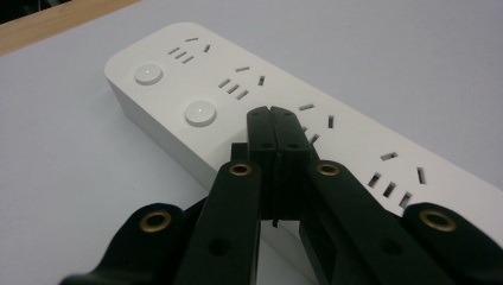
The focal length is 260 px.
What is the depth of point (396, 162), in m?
0.109
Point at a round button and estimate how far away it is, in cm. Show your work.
Location: (199, 113)
Opposite edges: (185, 114), (215, 114)
Apparent span = 215 − 185 = 30 px
Actual span ≈ 1.4 cm
Depth = focal length × actual span / apparent span = 260 × 1.4 / 30 = 12.1 cm
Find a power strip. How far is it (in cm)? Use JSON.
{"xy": [357, 135], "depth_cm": 11.7}
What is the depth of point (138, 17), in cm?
23.4
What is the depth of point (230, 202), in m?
0.063
